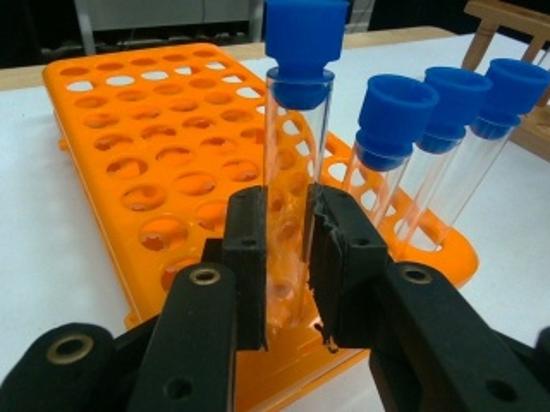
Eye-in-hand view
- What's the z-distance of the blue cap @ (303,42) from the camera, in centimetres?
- around 6.5 cm
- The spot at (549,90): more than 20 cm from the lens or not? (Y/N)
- Y
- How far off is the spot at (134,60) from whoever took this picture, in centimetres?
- around 25.2 cm
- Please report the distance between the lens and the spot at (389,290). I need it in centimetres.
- around 7.1 cm
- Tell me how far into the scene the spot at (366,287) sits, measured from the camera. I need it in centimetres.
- around 7.7 cm
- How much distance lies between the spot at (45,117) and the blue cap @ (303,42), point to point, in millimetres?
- around 275 mm
